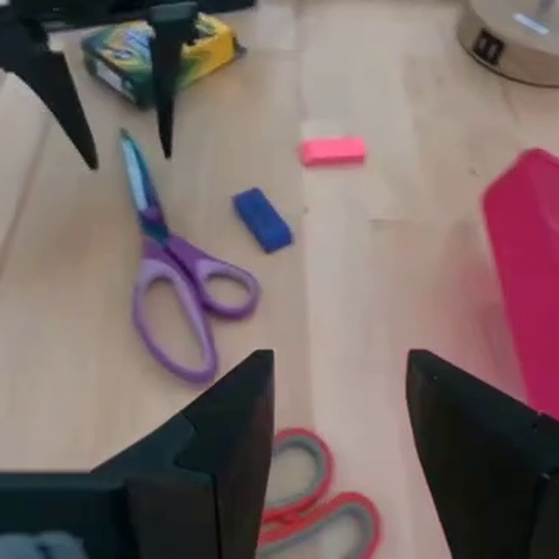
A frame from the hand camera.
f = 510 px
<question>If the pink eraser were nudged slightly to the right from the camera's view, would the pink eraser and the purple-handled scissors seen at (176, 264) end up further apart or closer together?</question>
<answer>further apart</answer>
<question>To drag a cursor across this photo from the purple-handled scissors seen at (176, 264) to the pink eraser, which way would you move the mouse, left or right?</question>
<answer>right</answer>
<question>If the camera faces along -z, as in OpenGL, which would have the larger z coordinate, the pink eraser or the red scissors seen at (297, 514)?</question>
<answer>the red scissors</answer>
